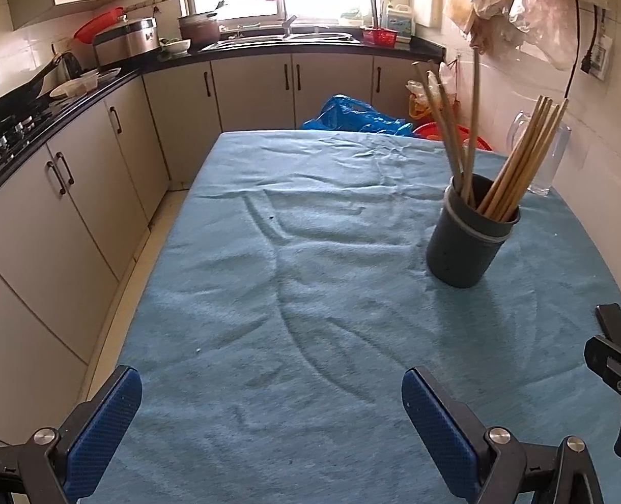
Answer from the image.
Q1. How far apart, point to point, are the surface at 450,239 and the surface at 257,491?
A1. 28.0 centimeters.

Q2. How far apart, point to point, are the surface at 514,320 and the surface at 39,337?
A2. 106.4 centimeters.

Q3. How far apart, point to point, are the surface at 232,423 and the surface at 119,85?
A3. 137.8 centimeters.

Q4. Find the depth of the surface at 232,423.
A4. 20.9 centimeters.

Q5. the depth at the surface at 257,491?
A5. 17.2 centimeters.

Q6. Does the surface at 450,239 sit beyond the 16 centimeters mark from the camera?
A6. Yes.

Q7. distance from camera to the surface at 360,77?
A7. 127.5 centimeters.

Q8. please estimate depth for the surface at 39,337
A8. 61.7 centimeters.

